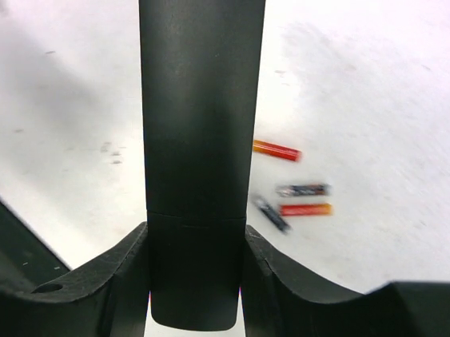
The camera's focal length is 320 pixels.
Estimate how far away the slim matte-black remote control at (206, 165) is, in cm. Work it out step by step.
Real size ~ 3.8 cm
Edges: (145, 165), (249, 165)
Size in the image = 249 - 145 = 104 px
Depth = focal length * real size / size in the image = 320 * 3.8 / 104 = 11.7 cm
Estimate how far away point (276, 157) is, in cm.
27.5
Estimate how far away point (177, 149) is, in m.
0.112
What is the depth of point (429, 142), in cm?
25.9
